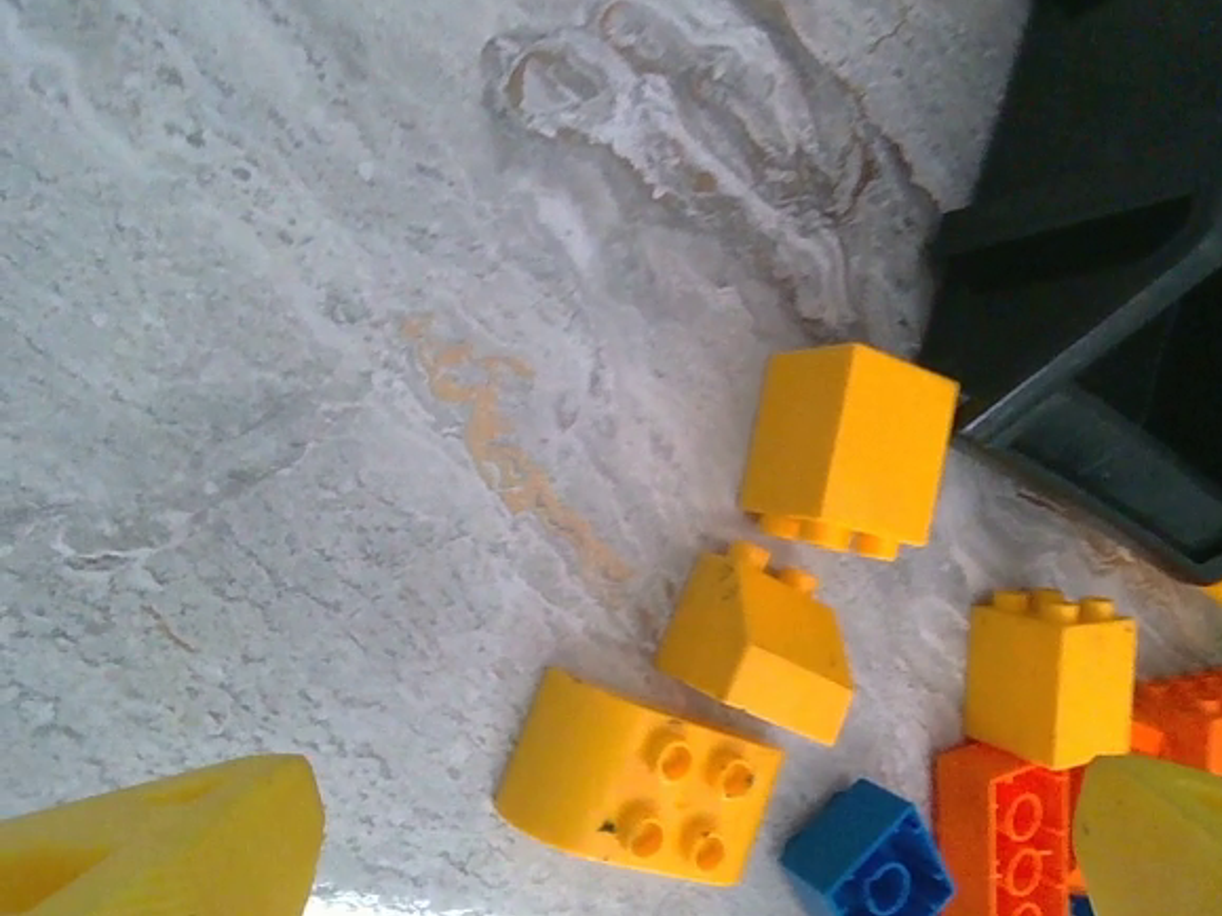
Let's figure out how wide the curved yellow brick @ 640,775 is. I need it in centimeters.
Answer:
roughly 3.1 cm
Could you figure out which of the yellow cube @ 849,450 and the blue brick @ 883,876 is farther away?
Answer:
The blue brick, by depth.
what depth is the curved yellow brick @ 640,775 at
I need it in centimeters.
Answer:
The camera is 16.8 cm from the curved yellow brick @ 640,775.
